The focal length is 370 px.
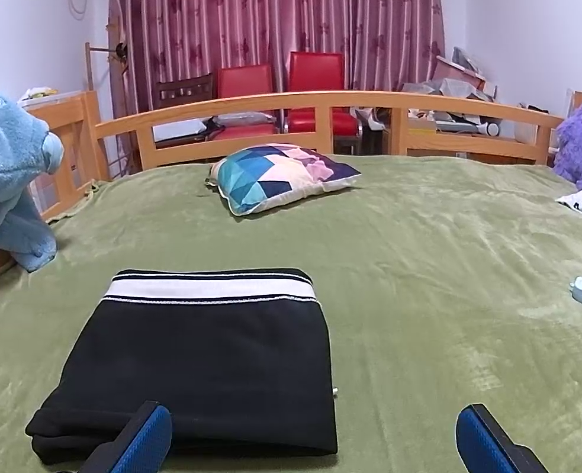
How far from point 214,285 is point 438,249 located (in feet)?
1.434

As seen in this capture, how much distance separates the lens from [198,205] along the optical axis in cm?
97.2

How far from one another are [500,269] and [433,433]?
396 millimetres

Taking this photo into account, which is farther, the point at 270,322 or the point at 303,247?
the point at 303,247

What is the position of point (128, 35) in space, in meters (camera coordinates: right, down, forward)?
(-1.210, -1.557, 2.248)

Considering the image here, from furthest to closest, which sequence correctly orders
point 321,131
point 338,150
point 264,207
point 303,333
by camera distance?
point 338,150, point 321,131, point 264,207, point 303,333

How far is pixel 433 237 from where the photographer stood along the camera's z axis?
0.723 meters

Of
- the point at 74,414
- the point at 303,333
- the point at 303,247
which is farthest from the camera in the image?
the point at 303,247

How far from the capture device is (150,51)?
2307 mm

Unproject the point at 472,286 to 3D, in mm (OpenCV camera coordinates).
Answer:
(301, 75, 550)

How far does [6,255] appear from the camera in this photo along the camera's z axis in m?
0.751

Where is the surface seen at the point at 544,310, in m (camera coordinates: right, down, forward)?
(0.402, 0.100, 0.470)

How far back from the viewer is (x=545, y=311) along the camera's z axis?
1.541 ft

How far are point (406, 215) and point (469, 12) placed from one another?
2.443m

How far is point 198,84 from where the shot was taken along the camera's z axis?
237.8 cm

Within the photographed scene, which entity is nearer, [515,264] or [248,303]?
[248,303]

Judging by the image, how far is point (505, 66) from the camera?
186.3 centimetres

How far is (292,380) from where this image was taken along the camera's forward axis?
0.335m

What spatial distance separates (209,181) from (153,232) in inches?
12.97

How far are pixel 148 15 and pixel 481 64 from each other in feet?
7.716

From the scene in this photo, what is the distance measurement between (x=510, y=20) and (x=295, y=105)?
1676mm

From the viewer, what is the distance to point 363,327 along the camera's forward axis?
473mm

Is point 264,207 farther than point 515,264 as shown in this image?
Yes
